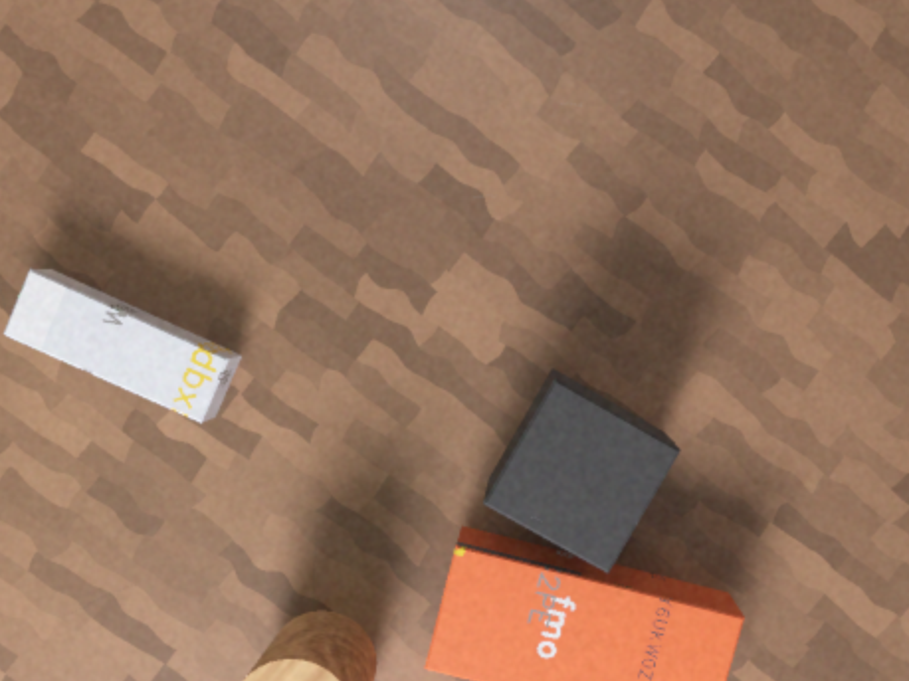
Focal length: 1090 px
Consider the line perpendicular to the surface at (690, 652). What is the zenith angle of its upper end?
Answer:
Approximately 0 degrees
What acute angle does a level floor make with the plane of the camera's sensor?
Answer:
Approximately 5 degrees
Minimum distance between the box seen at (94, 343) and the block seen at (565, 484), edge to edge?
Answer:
Approximately 10.0cm
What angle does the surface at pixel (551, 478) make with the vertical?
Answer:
Approximately 90 degrees
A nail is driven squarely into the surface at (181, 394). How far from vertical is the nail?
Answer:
Approximately 0 degrees
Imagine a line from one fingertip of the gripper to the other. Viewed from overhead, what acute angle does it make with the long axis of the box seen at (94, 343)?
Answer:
Approximately 26 degrees
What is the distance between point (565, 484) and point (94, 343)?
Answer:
Approximately 17.1cm
